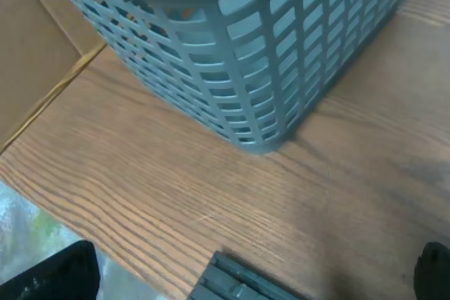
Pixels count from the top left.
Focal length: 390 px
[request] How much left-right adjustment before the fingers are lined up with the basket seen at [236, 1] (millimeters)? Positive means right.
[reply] -10
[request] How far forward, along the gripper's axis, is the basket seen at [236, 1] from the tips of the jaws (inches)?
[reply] 6.8
